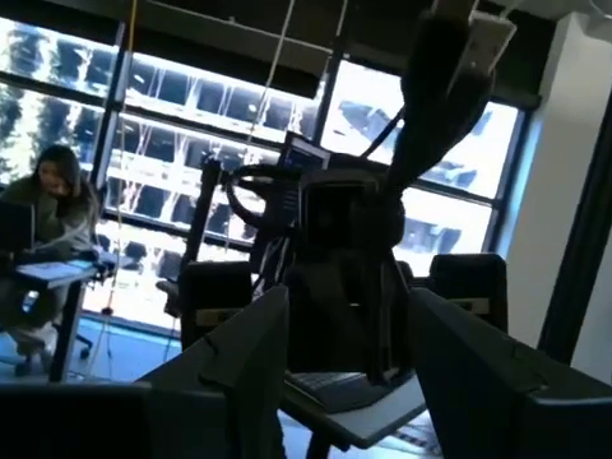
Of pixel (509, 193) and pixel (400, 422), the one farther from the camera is pixel (509, 193).
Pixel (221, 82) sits 10.5 ft from the camera.
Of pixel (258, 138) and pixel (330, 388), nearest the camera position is pixel (330, 388).
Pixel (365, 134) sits 10.9 ft from the camera.
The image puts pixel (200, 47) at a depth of 10.2 ft.
